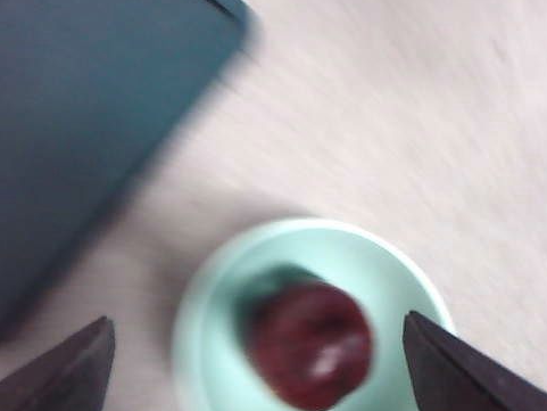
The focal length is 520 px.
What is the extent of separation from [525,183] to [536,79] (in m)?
0.08

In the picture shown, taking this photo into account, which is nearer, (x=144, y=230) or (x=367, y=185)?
(x=144, y=230)

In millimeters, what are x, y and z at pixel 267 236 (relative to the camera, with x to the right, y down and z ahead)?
(-3, 15, 254)

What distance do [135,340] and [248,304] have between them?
62 mm

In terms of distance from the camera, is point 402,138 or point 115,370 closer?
point 115,370

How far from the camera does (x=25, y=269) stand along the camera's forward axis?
0.889ft

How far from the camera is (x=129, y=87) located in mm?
309

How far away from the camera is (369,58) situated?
1.104 ft

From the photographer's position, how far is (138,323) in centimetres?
27.2

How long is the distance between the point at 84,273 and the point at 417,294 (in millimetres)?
173

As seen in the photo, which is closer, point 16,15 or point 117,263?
point 117,263

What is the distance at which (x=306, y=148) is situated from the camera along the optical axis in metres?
0.31

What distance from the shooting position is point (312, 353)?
0.22 meters

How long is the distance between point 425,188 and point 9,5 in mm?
279

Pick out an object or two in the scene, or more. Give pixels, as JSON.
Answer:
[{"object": "bowl", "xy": [218, 409]}]

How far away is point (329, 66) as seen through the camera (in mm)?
332

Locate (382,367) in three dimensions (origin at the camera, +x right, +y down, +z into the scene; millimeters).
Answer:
(55, 82, 264)

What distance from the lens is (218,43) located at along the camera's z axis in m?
0.33
